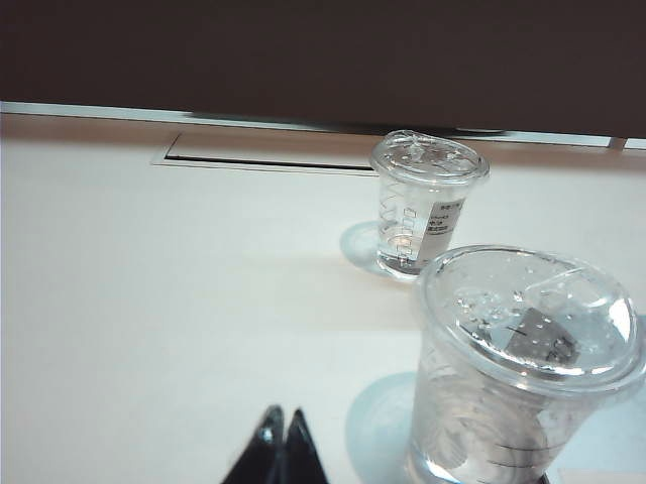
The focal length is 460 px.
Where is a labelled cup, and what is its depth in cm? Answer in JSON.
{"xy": [424, 207], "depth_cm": 36.9}
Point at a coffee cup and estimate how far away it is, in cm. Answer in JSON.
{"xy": [525, 373], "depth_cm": 16.8}
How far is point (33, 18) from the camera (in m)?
0.60
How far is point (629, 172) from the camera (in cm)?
70.5
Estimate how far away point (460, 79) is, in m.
0.67
